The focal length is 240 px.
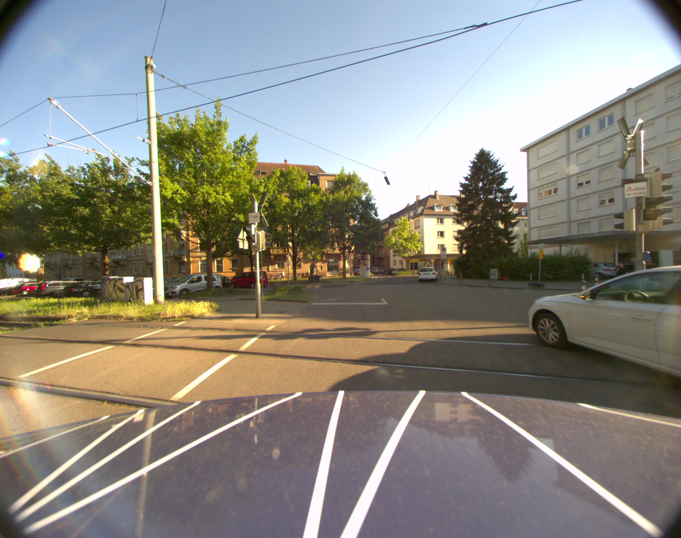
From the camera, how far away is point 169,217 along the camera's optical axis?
13.2 metres

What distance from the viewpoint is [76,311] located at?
31.5 ft

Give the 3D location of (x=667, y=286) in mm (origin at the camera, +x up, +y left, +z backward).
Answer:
(-177, -3879, -2849)

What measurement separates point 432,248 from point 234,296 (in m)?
42.8

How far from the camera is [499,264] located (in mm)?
23217

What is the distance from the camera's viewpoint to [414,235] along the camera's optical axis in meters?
50.4

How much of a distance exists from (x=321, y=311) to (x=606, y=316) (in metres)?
7.88

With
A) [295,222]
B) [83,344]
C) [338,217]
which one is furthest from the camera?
[295,222]

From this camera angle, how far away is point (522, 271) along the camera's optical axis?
70.8 feet

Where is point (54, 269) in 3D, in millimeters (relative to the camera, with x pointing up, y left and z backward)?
(494, 68772, -57168)

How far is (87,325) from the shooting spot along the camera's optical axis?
324 inches

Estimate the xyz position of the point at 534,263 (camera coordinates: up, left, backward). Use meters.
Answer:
(0.68, -16.83, -20.85)

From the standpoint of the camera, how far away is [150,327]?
756 centimetres

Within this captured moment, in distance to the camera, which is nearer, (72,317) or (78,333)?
(78,333)

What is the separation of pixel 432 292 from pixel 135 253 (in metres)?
55.1

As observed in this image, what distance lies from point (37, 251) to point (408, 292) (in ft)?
95.6

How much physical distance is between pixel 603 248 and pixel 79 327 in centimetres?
4384

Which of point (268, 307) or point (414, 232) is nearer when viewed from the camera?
point (268, 307)

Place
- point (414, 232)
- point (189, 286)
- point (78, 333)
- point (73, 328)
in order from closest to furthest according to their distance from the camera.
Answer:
point (78, 333) → point (73, 328) → point (189, 286) → point (414, 232)

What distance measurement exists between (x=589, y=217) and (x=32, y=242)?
180 ft

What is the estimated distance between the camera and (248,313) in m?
9.66

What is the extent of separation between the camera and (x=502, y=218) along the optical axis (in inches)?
976

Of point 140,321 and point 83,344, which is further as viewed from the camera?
point 140,321
